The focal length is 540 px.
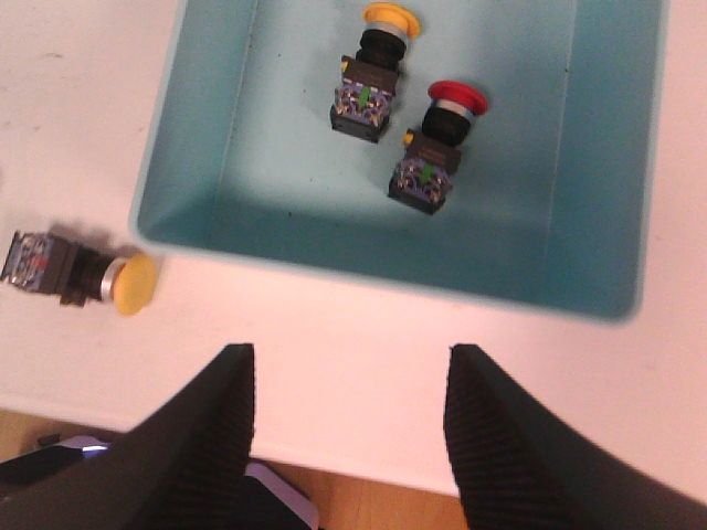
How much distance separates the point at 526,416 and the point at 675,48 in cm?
38.7

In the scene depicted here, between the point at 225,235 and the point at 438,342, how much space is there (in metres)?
0.152

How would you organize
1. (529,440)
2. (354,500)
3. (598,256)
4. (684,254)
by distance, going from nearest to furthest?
(529,440) → (598,256) → (684,254) → (354,500)

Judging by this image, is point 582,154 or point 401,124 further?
point 401,124

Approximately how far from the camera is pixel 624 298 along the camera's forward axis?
255 mm

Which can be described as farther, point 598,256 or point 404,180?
point 404,180

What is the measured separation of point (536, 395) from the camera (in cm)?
34.4

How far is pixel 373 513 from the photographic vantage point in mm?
1238

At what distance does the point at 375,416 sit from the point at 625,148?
208mm

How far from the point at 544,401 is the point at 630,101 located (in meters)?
0.184

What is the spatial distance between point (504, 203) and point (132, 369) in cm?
25.9

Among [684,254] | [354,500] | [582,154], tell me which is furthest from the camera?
[354,500]

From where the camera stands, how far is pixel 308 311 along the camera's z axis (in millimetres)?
347

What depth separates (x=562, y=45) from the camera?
36.9cm

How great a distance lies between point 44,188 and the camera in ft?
1.167

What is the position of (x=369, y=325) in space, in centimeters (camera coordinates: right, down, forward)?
(1.2, 4.7, 34.7)

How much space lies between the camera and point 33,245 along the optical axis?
32.2 cm

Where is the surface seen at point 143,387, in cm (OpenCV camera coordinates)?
(-12.9, 8.4, 34.0)

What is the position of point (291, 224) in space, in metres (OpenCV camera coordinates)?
(-0.038, -0.018, 0.351)

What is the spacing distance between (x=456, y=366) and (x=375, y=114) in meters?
0.251

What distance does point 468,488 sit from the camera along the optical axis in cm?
10.1

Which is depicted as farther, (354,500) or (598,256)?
(354,500)

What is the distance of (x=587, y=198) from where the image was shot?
1.017 feet
